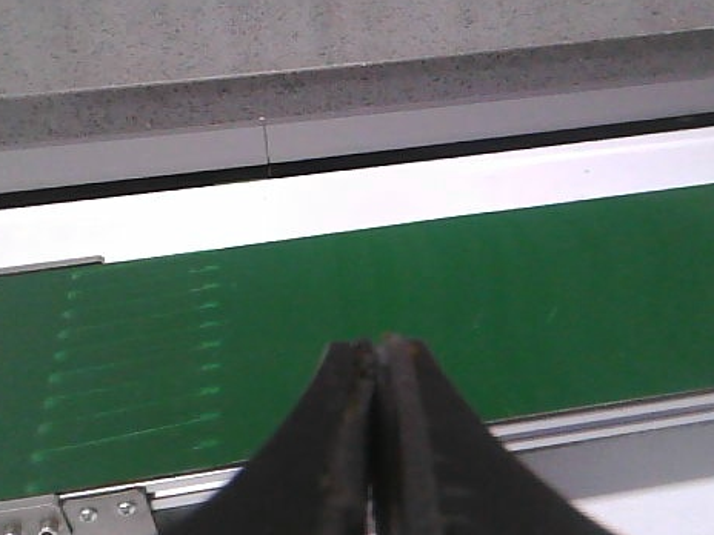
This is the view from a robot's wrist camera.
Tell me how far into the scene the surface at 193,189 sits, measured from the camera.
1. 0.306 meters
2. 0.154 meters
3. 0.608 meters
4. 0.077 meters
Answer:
3. 0.608 meters
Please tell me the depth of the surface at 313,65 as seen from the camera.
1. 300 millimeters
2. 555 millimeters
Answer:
2. 555 millimeters
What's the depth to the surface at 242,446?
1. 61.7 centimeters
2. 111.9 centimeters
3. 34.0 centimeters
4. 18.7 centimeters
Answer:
3. 34.0 centimeters
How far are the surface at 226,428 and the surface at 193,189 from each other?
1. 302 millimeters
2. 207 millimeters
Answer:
1. 302 millimeters
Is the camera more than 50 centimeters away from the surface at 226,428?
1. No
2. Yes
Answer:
1. No
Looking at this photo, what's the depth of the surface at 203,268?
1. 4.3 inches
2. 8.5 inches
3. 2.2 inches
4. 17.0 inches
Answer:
4. 17.0 inches
